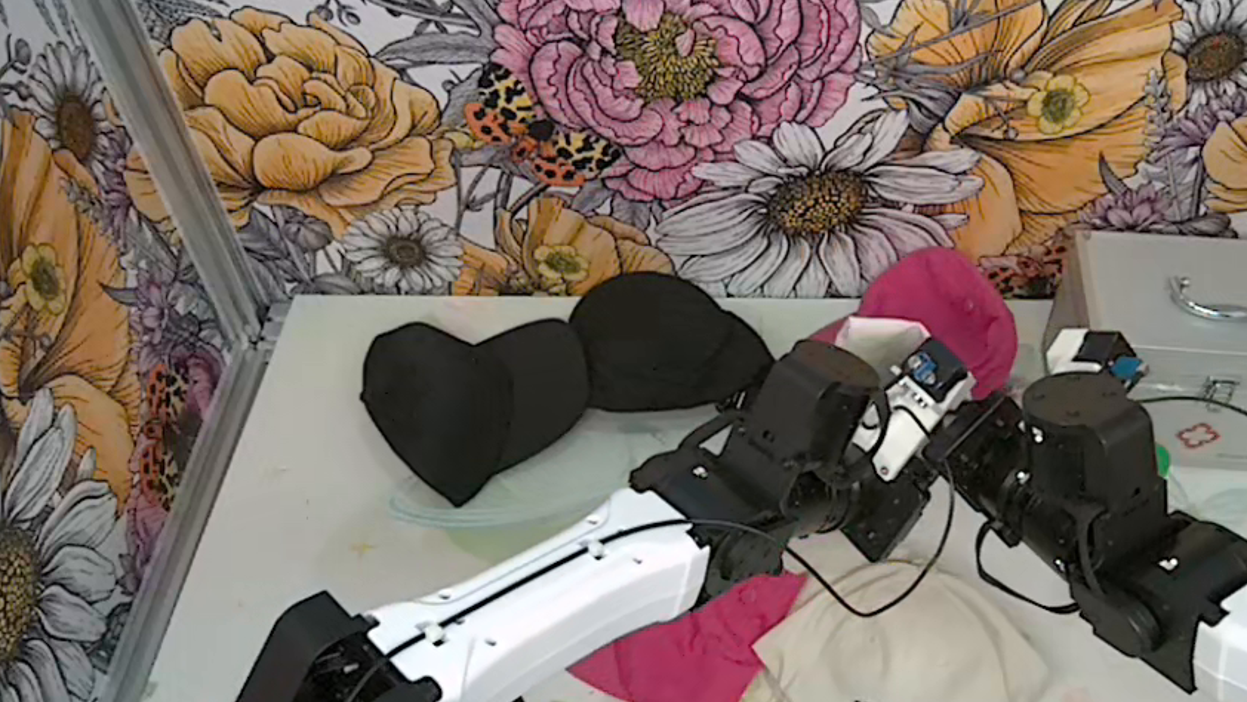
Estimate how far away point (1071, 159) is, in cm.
112.9
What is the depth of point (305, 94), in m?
1.07
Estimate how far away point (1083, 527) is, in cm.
61.5
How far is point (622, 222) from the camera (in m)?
1.19
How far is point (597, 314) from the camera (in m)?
1.24
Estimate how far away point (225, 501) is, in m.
1.08
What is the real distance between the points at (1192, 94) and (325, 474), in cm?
91.3
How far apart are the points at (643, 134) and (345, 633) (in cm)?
72.2
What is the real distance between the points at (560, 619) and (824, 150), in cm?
71.0
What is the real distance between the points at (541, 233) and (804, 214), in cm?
28.2
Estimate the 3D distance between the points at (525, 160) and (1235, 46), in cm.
68.4
